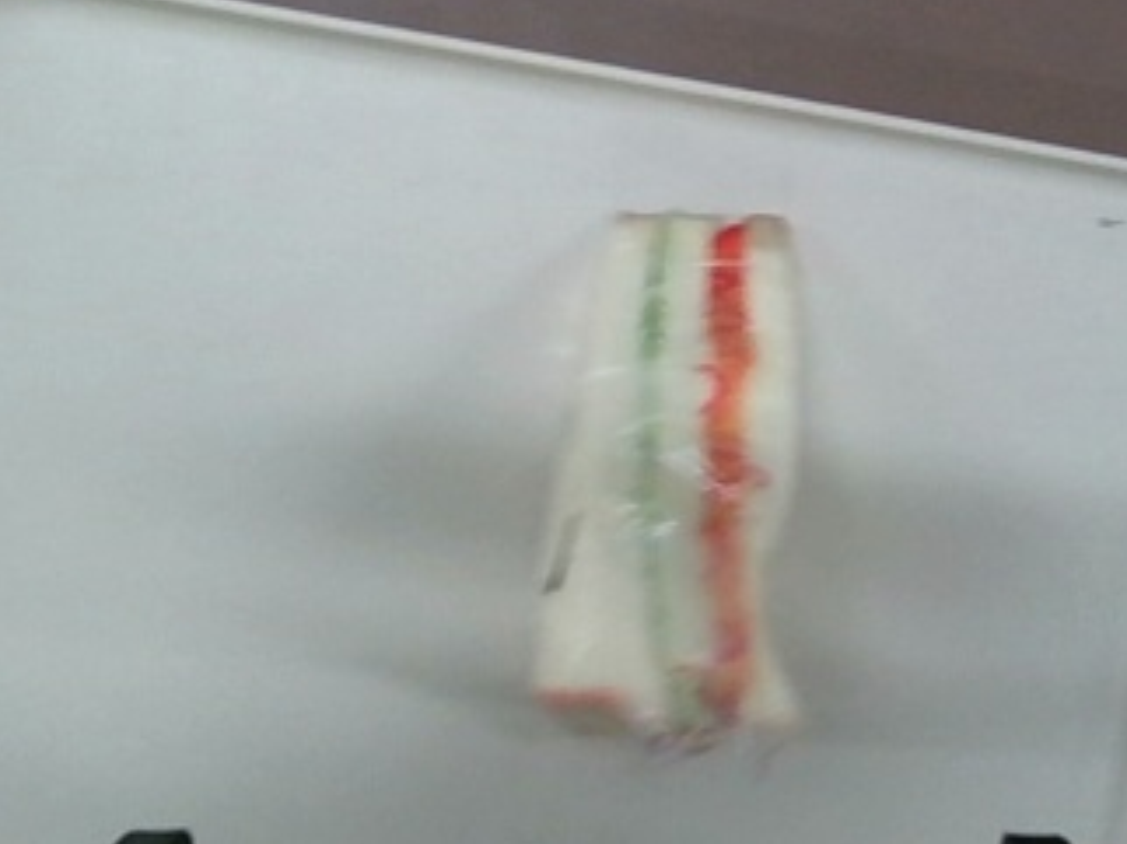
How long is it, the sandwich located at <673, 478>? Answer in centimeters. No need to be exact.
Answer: 14 centimeters
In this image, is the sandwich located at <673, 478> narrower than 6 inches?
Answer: yes
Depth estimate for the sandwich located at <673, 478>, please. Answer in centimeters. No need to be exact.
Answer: 36 centimeters
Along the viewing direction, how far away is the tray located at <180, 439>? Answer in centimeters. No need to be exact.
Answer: 36 centimeters
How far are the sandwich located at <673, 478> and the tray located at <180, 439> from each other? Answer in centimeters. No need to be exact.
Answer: 13 centimeters
